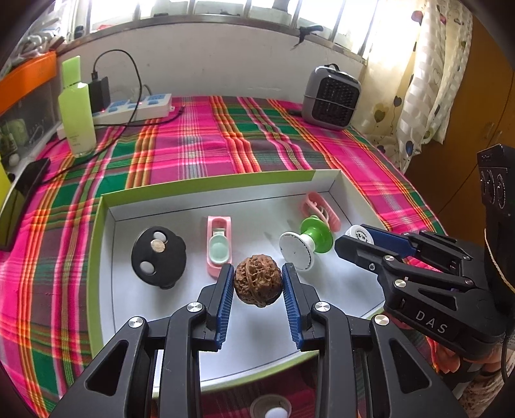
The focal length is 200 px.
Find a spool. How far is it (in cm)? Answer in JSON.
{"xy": [306, 246], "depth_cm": 13.6}
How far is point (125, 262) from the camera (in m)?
0.13
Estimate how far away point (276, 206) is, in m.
0.20
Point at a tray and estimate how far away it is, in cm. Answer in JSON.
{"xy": [106, 206], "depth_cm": 13.1}
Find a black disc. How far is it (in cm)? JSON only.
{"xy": [158, 256], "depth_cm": 12.0}
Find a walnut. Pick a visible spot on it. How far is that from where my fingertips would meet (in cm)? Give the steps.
Where the fingertips would meet: pixel (256, 270), depth ≈ 13.1 cm
Walnut: pixel (257, 280), depth ≈ 10.4 cm
Forward = object depth - fingertip depth = 10.4 - 13.1 = -2.7 cm
Right of the fingertips ≈ 0.1 cm
Down from the fingertips ≈ -0.2 cm
Straight-line distance = √(forward² + right² + down²) = √((-2.7)² + 0.1² + (-0.2)²) = 2.7 cm
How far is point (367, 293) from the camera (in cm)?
15.3
